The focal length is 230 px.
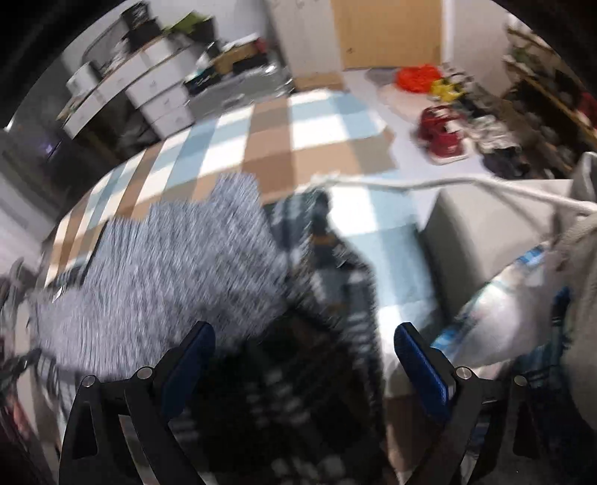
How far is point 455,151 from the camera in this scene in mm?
663

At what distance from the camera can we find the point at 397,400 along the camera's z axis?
0.121 meters

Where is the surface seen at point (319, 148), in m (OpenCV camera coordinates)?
(0.017, -0.123, 0.239)

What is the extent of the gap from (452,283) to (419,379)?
0.071 metres

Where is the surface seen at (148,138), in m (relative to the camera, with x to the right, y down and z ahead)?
(-1.034, -0.790, 1.112)

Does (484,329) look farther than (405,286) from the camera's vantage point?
No

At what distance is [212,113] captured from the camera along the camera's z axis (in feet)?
2.783

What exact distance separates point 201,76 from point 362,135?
0.936m

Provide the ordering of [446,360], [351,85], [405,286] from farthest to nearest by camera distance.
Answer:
[351,85] → [405,286] → [446,360]

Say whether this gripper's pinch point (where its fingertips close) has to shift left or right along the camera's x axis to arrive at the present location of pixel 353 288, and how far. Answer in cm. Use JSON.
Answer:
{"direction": "right", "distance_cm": 3.2}

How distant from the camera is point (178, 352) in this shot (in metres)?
0.079

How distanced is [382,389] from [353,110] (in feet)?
1.051

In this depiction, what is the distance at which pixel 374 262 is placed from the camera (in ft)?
0.552

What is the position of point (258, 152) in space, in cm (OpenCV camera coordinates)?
(-5.7, -13.0, 25.8)

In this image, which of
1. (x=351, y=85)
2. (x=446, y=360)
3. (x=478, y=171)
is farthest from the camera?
(x=351, y=85)

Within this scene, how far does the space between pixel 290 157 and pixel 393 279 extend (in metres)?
0.174

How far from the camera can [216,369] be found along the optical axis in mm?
125

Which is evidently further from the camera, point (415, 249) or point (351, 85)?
point (351, 85)

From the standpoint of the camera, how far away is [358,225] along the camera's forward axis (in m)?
0.185

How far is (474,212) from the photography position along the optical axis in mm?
109

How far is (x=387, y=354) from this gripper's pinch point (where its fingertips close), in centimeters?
6.2

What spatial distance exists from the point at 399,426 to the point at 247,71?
1.147m

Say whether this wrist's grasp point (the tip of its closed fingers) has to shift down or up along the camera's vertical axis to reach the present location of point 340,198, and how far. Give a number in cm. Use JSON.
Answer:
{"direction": "up", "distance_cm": 9.0}

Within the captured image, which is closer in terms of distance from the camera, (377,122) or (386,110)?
(377,122)

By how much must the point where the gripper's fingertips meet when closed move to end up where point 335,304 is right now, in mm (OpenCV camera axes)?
(18, -7, 14)

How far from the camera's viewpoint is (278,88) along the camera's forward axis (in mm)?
807

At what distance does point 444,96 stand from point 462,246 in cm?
127.6
